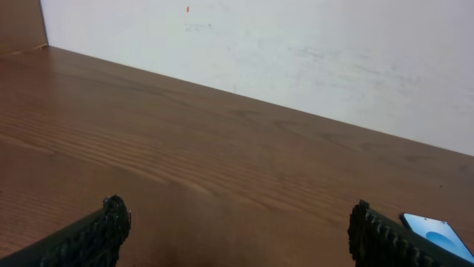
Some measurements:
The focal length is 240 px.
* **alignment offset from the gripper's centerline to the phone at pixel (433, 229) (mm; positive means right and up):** [+285, -206]
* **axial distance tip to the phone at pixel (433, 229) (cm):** 18.1
